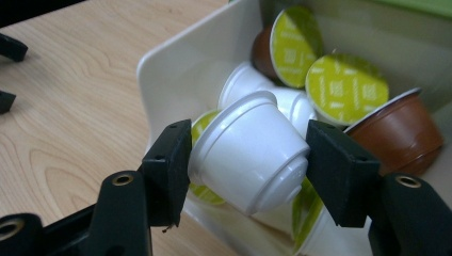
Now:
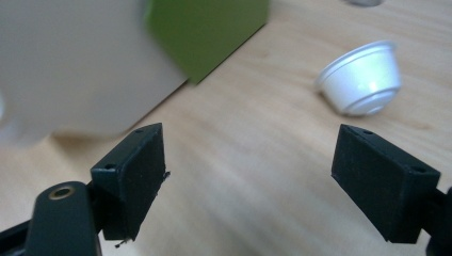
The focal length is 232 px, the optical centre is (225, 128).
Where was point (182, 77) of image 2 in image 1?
hidden
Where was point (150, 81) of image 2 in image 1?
hidden
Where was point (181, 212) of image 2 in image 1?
out of view
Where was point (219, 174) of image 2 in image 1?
out of view
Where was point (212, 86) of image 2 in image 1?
hidden
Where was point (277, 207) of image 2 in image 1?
out of view
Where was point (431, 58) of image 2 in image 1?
out of view
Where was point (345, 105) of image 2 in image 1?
moved
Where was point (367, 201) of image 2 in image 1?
on the gripper
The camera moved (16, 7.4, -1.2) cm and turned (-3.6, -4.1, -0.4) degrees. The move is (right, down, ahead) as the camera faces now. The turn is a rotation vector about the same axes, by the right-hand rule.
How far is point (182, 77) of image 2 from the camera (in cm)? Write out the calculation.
Match in image 1: hidden, so can't triangulate
Depth by eye ≈ 18.0 cm
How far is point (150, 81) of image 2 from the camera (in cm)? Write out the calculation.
Match in image 1: hidden, so can't triangulate
Depth by eye ≈ 15.5 cm
